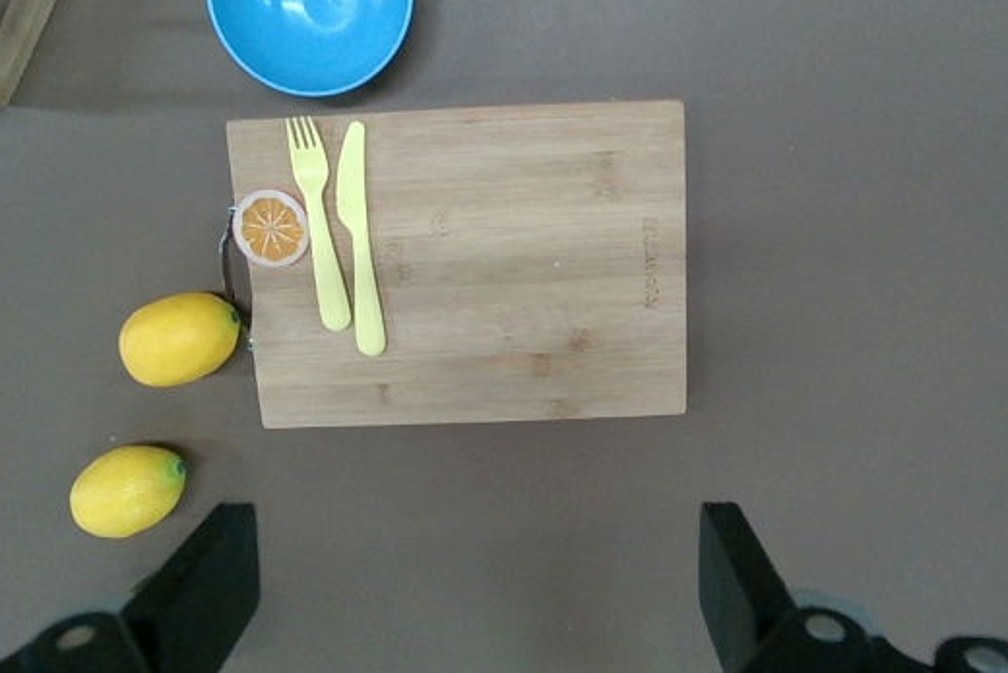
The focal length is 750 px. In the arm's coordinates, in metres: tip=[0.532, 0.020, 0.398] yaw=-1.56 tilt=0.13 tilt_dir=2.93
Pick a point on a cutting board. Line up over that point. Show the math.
Cutting board: pixel (528, 225)
Where the gripper would land: (529, 203)
Offset right in the picture ≈ -0.001 m
Offset up in the picture ≈ -0.017 m
Picture right, in the arm's axes = (cos(yaw), sin(yaw)) = (cos(-1.56), sin(-1.56)) = (0.011, -1.000)
Picture up, in the arm's axes = (-sin(yaw), cos(yaw)) = (1.000, 0.011)
Move = offset right × picture right + offset up × picture up = -0.001 × (0.011, -1.000) + (-0.017) × (1.000, 0.011) = (-0.017, 0.001) m
New position = tip + move = (0.532, 0.020) + (-0.017, 0.001) = (0.515, 0.021) m
Distance to move = √((-0.017)² + 0.001²) = 0.017 m
Lined up to begin with (within 0.02 m)? 0.017 < 0.02, so yes
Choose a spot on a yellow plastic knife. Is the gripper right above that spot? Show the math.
Yellow plastic knife: pixel (351, 169)
Where the gripper would land: (529, 203)
Offset right in the picture ≈ -0.127 m
Offset up in the picture ≈ 0.027 m
Picture right, in the arm's axes = (cos(yaw), sin(yaw)) = (cos(-1.56), sin(-1.56)) = (0.011, -1.000)
Picture up, in the arm's axes = (-sin(yaw), cos(yaw)) = (1.000, 0.011)
Move = offset right × picture right + offset up × picture up = -0.127 × (0.011, -1.000) + 0.027 × (1.000, 0.011) = (0.026, 0.127) m
New position = tip + move = (0.532, 0.020) + (0.026, 0.127) = (0.558, 0.147) m
Distance to move = √(0.026² + 0.127²) = 0.130 m
Lined up (within 0.02 m)? 0.130 ≥ 0.02, so no
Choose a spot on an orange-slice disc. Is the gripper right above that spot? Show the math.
Orange-slice disc: pixel (270, 222)
Where the gripper would land: (529, 203)
Offset right in the picture ≈ -0.190 m
Offset up in the picture ≈ -0.011 m
Picture right, in the arm's axes = (cos(yaw), sin(yaw)) = (cos(-1.56), sin(-1.56)) = (0.011, -1.000)
Picture up, in the arm's axes = (-sin(yaw), cos(yaw)) = (1.000, 0.011)
Move = offset right × picture right + offset up × picture up = -0.190 × (0.011, -1.000) + (-0.011) × (1.000, 0.011) = (-0.013, 0.190) m
New position = tip + move = (0.532, 0.020) + (-0.013, 0.190) = (0.519, 0.210) m
Distance to move = √((-0.013)² + 0.190²) = 0.190 m
Lined up (within 0.02 m)? 0.190 ≥ 0.02, so no
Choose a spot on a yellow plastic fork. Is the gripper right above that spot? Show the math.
Yellow plastic fork: pixel (309, 158)
Where the gripper would land: (529, 203)
Offset right in the picture ≈ -0.157 m
Offset up in the picture ≈ 0.036 m
Picture right, in the arm's axes = (cos(yaw), sin(yaw)) = (cos(-1.56), sin(-1.56)) = (0.011, -1.000)
Picture up, in the arm's axes = (-sin(yaw), cos(yaw)) = (1.000, 0.011)
Move = offset right × picture right + offset up × picture up = -0.157 × (0.011, -1.000) + 0.036 × (1.000, 0.011) = (0.034, 0.157) m
New position = tip + move = (0.532, 0.020) + (0.034, 0.157) = (0.566, 0.177) m
Distance to move = √(0.034² + 0.157²) = 0.161 m
Lined up (within 0.02 m)? 0.161 ≥ 0.02, so no
